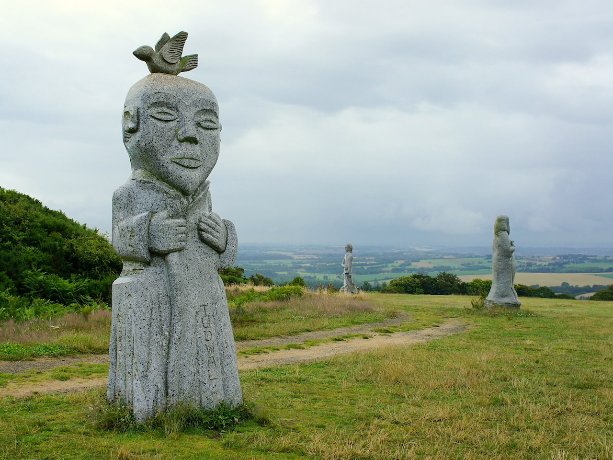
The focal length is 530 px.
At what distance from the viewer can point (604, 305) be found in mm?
24627

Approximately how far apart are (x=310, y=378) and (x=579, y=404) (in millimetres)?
4178

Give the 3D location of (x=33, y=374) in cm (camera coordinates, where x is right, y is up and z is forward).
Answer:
(-465, -247, 908)

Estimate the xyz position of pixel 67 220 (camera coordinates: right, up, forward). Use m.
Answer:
(-9.97, 0.41, 22.21)

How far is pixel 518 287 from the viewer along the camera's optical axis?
33118 millimetres

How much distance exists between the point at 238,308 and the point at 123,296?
11.4 m

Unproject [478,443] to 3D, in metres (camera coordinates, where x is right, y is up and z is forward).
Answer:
(1.92, -2.38, 5.89)

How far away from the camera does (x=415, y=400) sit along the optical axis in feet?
25.3

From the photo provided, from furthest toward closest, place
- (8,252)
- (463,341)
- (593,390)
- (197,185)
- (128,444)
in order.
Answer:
1. (8,252)
2. (463,341)
3. (593,390)
4. (197,185)
5. (128,444)

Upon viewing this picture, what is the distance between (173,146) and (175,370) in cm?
262

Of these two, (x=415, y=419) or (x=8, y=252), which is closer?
(x=415, y=419)

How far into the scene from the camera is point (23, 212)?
19.8 metres

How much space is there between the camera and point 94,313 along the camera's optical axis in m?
14.1

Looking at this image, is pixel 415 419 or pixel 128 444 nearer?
pixel 128 444

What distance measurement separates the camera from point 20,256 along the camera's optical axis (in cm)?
1761

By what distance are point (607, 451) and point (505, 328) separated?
10.7m

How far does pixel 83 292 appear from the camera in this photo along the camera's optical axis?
17292mm

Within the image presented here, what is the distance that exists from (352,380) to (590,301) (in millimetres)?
23735

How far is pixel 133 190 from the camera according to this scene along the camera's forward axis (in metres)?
6.33

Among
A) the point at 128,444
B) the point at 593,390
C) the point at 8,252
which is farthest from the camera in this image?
the point at 8,252

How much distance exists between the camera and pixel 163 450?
536 centimetres

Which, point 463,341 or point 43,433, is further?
point 463,341

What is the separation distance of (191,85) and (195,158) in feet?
3.14
